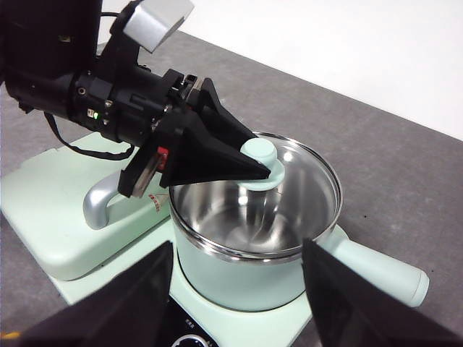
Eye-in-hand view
[request] What's the forward offset of the lid near column 255, row 227 from the fingertips along the tool axis?
a) 0.193 meters b) 0.376 meters c) 0.099 meters
[reply] a
[request] Relative to my gripper, is the lid near column 255, row 227 on the left or the right?
a) right b) left
[reply] a
